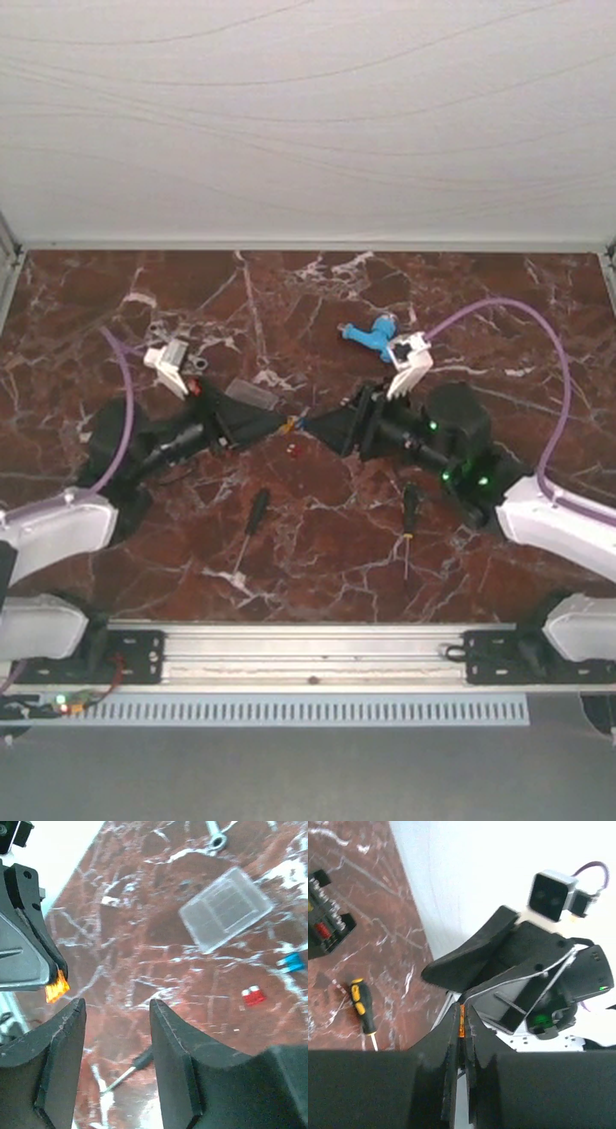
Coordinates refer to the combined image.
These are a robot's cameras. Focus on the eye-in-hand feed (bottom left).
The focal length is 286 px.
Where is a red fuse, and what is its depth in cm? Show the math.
Position in the image: (253, 997)
Endpoints: (243, 1000), (261, 991)
Size in pixels = √((261 − 243)² + (1000 − 991)²) = 20 px
True size ≈ 1.9 cm
Depth = focal length × true size / size in pixels = 286 × 1.9 / 20 = 27.2 cm
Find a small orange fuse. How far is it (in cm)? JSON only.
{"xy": [57, 987], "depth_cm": 16.4}
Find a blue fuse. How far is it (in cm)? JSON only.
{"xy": [291, 962], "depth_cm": 27.3}
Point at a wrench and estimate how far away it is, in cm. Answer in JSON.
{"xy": [212, 826], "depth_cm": 41.2}
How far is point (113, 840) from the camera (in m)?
0.601
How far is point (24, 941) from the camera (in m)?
0.180
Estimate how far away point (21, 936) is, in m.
0.183
